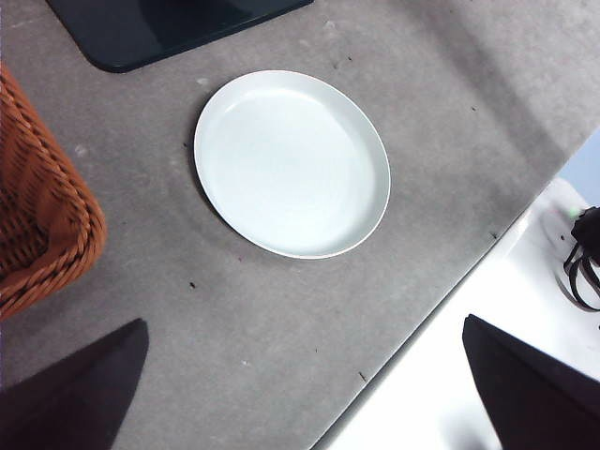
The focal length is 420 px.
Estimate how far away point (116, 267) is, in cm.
31.9
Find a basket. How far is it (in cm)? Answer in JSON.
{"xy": [52, 225], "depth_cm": 28.7}
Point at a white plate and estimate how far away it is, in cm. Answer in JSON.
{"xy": [292, 166], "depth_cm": 39.9}
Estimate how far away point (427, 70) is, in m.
0.52
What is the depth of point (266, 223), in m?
0.37
